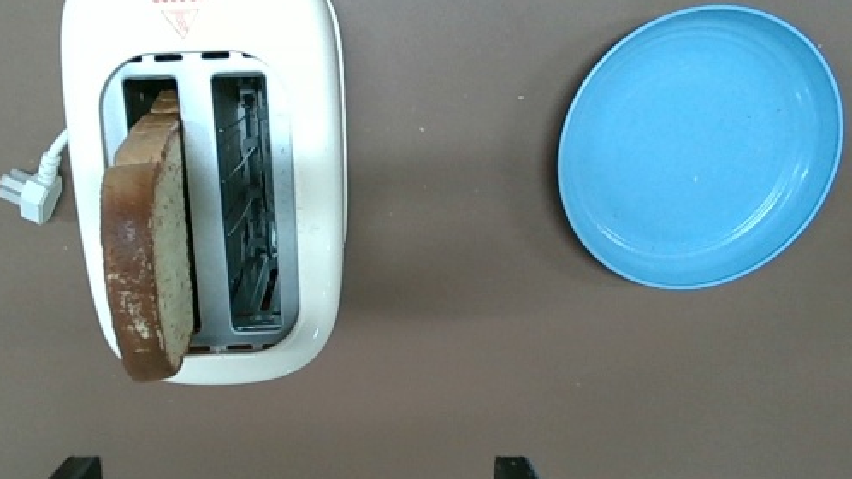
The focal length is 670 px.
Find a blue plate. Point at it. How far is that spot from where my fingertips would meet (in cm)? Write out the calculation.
Where the fingertips would meet: pixel (300, 469), depth ≈ 16.4 cm
Blue plate: pixel (700, 151), depth ≈ 47.4 cm
Forward = object depth − fingertip depth = 47.4 − 16.4 = 31.0 cm
Right of the fingertips ≈ 26.8 cm
Down from the fingertips ≈ -11.1 cm
Distance = √(forward² + right² + down²) = √(31.0² + 26.8² + (-11.1)²) = 42.5 cm
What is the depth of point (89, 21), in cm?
29.8
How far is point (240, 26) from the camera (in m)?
0.300
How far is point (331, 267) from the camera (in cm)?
33.6
